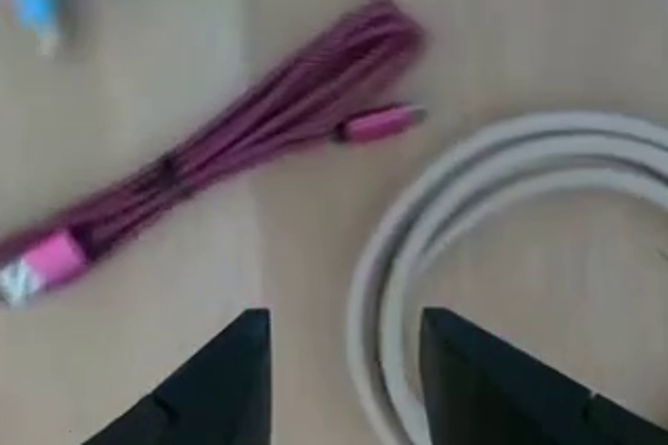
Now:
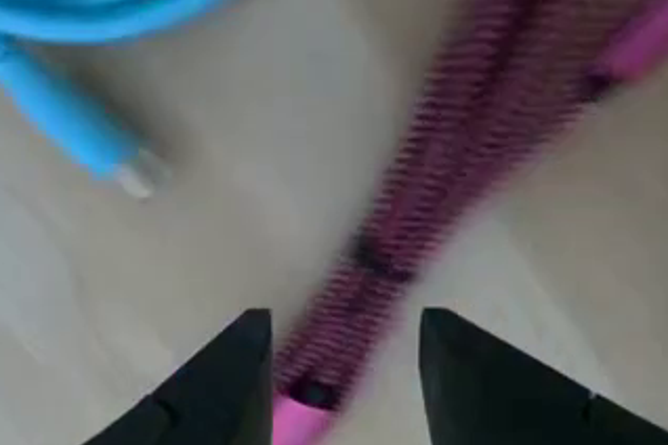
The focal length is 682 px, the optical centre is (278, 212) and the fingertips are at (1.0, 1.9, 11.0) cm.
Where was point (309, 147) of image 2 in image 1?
[168, 84]
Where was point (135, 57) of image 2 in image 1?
out of view
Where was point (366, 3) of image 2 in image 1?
[248, 21]
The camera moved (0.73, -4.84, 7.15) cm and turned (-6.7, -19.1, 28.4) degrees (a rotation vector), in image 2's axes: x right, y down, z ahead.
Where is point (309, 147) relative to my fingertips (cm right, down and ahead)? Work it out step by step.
In image 1: (168, 84)
Lens distortion: small
Without the rotation = (168, 84) rotated by (6.7, 19.1, -28.4) degrees = (320, 18)
Shift in y = 18 - 147 = -129 px
Pixels from centre = 18 - 212 = -194 px
Depth = (focal length × move down - pixels from centre × move ahead) / shift = (682 × (-4.84) - (-194) × 7.15) / (-129) = (-3300.88 - (-1387.1)) / (-129) = -1913.78 / (-129) = 14.8 cm
Right of the camera = (x - centre x) × depth / focal length = (309 - 278) × 14.8 / 682 = 0.7 cm
Down from the camera = (y - centre y) × depth / focal length = (147 - 212) × 14.8 / 682 = -1.4 cm
From the fingertips = (right, down, depth) - fingertips = (0.7, -1.4, 14.8) - (1.0, 1.9, 11.0) = (-0.3, -3.3, 3.8) cm
Is that point where the fingertips would close? no
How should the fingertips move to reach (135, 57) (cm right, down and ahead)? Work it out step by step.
In image 1: out of view, so can't triangulate
Depth ≈ 15.2 cm
Right of the camera = (x - centre x) × depth / focal length = (135 - 278) × 15.2 / 682 = -3.2 cm
Down from the camera = (y - centre y) × depth / focal length = (57 - 212) × 15.2 / 682 = -3.5 cm
From the fingertips = (right, down, depth) - fingertips = (-3.2, -3.5, 15.2) - (1.0, 1.9, 11.0) = (-4.2, -5.4, 4.2) cm
Is that point where the fingertips would close? no
